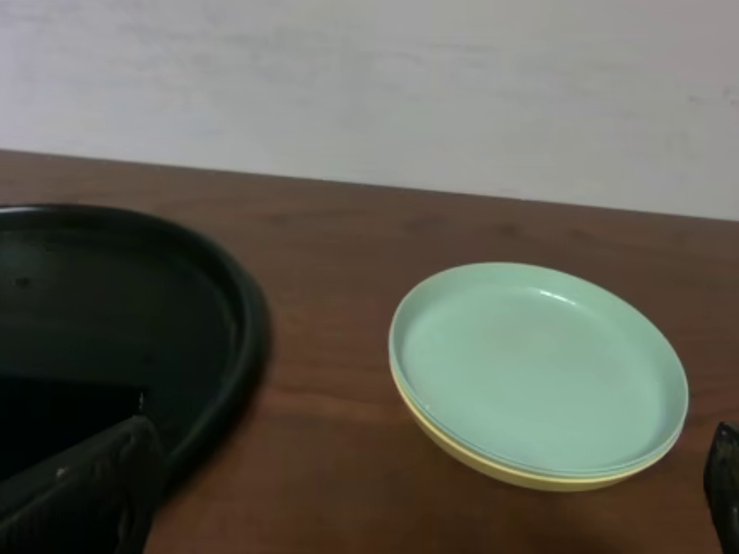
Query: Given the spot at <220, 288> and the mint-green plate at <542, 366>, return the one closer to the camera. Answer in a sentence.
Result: The mint-green plate at <542, 366> is closest.
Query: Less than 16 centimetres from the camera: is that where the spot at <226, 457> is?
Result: no
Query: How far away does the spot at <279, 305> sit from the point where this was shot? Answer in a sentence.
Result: It's roughly 42.1 centimetres from the lens.
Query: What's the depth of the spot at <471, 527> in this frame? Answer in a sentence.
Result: It's 26.7 centimetres away.
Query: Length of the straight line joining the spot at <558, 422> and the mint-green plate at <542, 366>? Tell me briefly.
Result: approx 4.9 centimetres
